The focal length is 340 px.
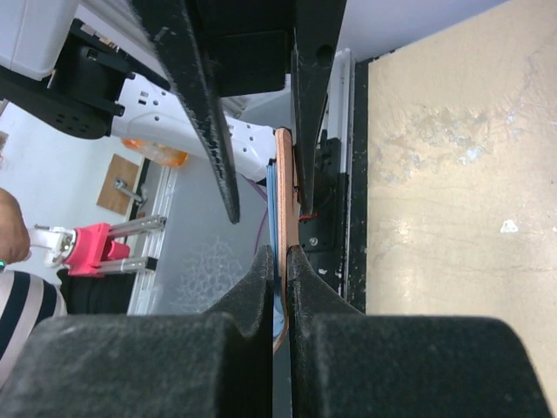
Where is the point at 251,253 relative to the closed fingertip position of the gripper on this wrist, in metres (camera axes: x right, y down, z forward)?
(-0.059, 0.058, 0.483)

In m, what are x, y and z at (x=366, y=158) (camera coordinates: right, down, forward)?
(0.134, -0.089, 0.554)

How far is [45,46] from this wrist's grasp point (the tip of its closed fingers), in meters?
0.293

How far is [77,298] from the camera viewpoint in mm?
1057

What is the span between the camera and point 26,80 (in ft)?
1.085

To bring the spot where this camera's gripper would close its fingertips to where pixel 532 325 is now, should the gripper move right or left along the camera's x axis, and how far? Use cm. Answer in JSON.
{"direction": "right", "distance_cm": 25.8}

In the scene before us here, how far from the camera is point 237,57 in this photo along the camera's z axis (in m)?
0.169

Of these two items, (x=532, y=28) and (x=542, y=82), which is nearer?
(x=542, y=82)

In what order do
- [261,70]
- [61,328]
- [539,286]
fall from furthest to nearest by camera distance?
[539,286]
[261,70]
[61,328]

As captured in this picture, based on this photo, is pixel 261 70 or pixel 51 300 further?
pixel 51 300

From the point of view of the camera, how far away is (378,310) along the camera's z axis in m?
0.458

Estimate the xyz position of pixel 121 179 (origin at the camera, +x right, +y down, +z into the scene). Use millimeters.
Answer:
(-1328, -275, 2771)

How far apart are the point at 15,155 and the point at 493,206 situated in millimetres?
2784

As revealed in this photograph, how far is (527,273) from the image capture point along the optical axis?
36.7 cm

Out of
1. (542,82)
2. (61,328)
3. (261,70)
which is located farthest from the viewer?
(542,82)

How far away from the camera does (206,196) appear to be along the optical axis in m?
0.789

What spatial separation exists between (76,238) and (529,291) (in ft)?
3.465

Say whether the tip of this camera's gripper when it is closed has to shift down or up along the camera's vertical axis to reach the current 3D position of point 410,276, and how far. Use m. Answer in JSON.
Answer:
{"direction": "down", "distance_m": 0.066}

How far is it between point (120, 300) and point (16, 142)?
202.3 cm

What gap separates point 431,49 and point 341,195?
0.276m

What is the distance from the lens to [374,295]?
46.8 cm

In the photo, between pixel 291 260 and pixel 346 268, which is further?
pixel 346 268

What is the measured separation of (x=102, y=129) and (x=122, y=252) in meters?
0.683

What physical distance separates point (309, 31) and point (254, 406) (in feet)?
0.435

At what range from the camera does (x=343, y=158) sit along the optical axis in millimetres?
578

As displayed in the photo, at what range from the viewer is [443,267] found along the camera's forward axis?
423 mm

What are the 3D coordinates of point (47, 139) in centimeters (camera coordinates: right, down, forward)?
(-168.5, -52.5, 240.1)
